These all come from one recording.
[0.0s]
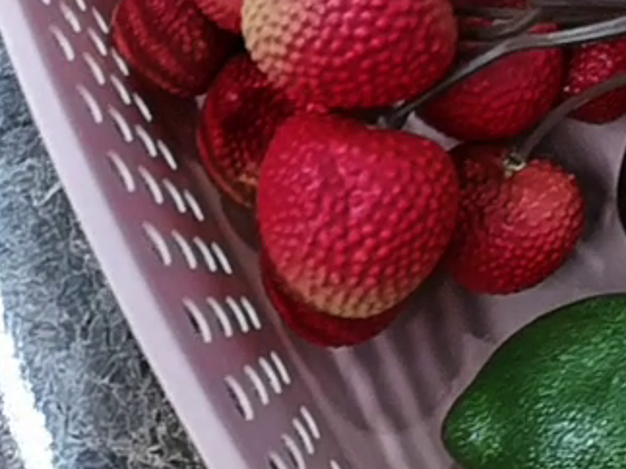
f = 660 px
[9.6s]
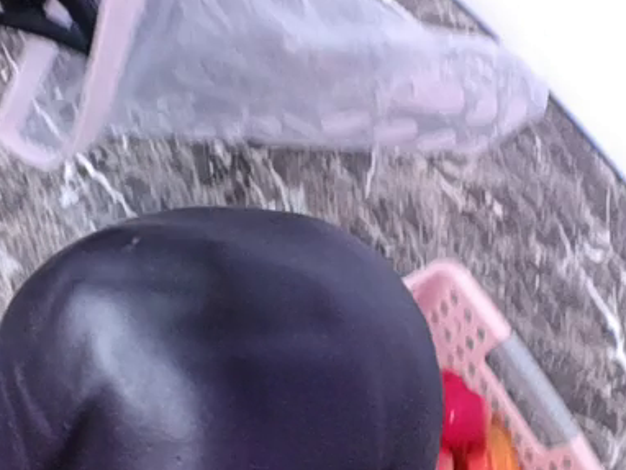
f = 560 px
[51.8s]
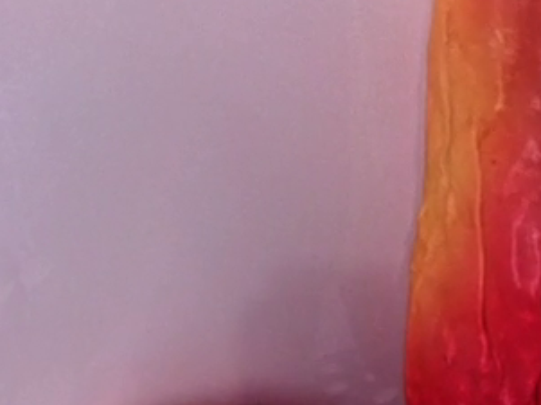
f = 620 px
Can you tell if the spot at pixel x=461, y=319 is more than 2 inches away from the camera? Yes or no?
yes

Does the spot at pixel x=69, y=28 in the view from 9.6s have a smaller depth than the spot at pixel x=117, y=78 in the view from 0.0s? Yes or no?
no

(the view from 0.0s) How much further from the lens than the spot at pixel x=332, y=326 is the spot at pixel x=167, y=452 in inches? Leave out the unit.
1.0

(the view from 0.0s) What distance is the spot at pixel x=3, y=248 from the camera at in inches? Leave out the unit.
7.3

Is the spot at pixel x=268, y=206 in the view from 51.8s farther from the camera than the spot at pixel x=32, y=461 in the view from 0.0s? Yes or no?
no

